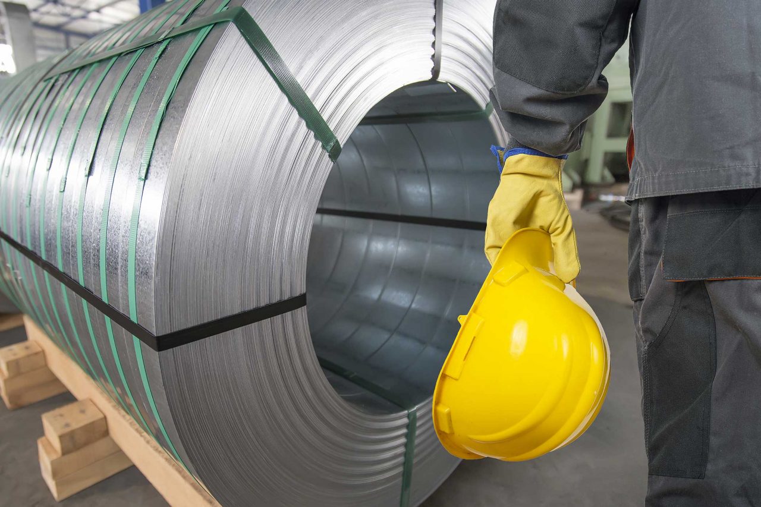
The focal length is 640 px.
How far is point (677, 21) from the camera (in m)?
0.518
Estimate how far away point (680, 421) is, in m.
0.555
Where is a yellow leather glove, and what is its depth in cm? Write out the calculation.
Pixel: (531, 206)
Opposite edges: (502, 148), (566, 282)
Size in the image = √((566 - 502)² + (282 - 148)²) = 148 px
Physical size ≈ 15.8 cm
Depth = focal length × physical size / size in the image = 640 × 15.8 / 148 = 68.3 cm
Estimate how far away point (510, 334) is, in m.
0.618
